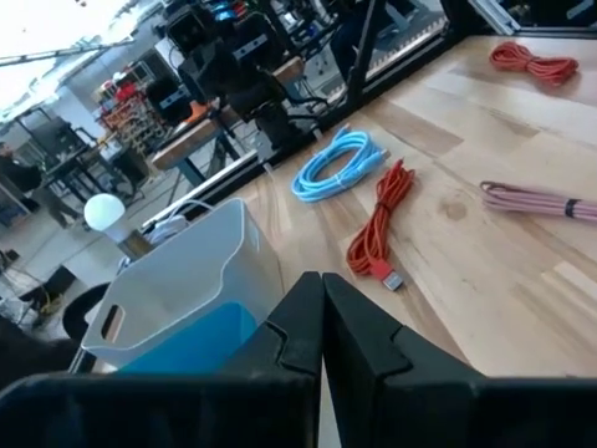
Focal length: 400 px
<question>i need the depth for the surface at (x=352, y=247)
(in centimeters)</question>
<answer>38.3 cm.</answer>
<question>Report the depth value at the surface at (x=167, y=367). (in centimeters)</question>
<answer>That's 33.1 cm.</answer>
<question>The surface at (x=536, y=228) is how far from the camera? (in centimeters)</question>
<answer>29.7 cm from the camera.</answer>
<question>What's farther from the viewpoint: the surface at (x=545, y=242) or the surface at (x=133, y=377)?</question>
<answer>The farther one is the surface at (x=545, y=242).</answer>
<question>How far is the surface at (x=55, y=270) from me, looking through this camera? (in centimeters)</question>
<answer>438.4 cm or so.</answer>
